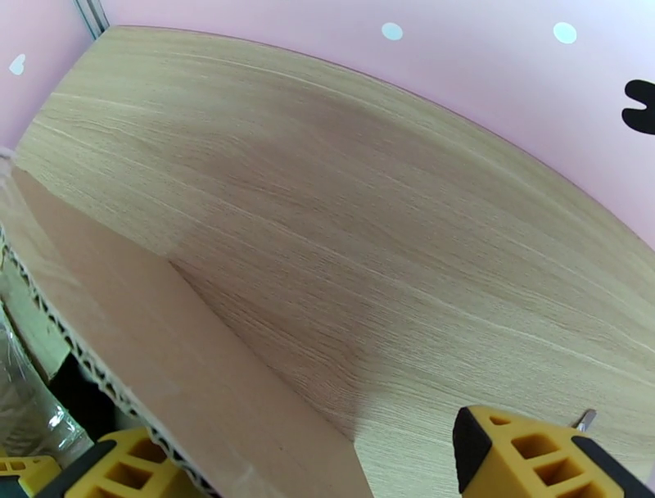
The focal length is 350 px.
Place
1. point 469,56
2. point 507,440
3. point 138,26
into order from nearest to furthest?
point 507,440 < point 469,56 < point 138,26

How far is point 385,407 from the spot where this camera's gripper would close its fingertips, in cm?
19.7

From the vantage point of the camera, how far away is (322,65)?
0.35 metres

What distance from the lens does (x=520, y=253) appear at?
31.4 cm

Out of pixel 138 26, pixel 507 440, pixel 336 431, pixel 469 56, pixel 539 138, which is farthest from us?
pixel 138 26

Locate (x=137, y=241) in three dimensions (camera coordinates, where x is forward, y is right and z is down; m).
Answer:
(0.283, -0.189, -0.014)

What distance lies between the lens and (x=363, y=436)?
25.9cm

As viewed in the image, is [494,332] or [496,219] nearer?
[494,332]

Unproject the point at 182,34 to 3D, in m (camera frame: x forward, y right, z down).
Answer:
(0.356, -0.214, -0.304)

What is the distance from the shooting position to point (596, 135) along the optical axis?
0.881 ft

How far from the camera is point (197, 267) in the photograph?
283 millimetres

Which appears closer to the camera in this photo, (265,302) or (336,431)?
(336,431)

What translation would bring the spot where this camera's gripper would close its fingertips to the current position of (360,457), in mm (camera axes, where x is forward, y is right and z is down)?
(164, 17, 122)

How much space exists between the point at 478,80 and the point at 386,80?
0.11 m

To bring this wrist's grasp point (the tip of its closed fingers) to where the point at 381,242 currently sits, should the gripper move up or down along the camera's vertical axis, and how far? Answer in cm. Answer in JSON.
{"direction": "up", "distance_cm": 6.1}

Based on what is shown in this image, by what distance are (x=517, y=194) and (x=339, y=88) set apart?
22.6cm

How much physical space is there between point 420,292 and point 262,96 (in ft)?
0.84

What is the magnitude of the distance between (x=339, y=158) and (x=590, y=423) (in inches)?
16.36

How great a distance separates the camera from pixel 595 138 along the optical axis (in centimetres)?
27.3

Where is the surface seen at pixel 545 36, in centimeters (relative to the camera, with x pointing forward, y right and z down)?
(20.9, 18.5, -19.6)

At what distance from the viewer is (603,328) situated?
0.995 feet

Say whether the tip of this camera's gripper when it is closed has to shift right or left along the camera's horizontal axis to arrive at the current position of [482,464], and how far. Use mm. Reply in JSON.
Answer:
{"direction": "right", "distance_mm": 33}

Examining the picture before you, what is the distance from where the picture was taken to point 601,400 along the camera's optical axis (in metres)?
0.28

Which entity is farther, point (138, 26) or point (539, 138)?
point (138, 26)

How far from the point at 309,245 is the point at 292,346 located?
87mm

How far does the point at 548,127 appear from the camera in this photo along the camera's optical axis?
301 mm

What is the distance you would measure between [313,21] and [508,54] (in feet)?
0.69
